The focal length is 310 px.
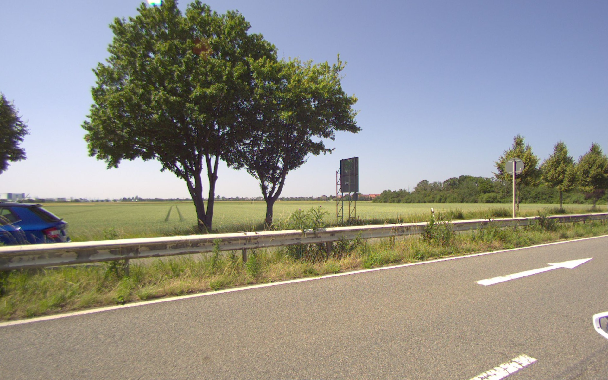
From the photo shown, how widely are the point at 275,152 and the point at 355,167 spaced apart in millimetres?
5670

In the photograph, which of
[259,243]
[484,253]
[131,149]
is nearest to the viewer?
[259,243]

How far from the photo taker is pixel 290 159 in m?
20.9

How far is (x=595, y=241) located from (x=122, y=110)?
66.8 feet

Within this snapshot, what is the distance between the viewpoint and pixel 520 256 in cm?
753

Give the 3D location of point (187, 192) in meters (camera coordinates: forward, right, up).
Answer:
(19.45, -7.38, -0.02)

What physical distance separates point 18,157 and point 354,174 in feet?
62.3

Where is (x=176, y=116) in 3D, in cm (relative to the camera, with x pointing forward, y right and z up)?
(1752, -730, 412)

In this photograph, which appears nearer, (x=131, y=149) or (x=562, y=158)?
(x=131, y=149)

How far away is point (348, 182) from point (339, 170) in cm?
133

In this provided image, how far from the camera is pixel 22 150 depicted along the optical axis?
53.5 feet

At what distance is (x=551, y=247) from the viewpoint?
8.81 m

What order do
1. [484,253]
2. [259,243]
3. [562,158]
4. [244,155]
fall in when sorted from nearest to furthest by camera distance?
[259,243] → [484,253] → [244,155] → [562,158]

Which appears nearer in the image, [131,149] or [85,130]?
[85,130]

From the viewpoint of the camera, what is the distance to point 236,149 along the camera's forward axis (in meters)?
19.1

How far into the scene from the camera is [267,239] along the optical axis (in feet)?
20.4

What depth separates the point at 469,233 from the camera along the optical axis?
908 centimetres

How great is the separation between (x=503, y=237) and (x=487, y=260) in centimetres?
299

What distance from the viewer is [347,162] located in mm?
21715

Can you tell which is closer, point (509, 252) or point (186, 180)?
point (509, 252)

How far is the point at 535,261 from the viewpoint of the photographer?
699 cm

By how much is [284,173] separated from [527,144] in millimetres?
34568

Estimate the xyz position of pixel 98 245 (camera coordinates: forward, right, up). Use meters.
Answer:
(4.74, -3.15, -0.77)
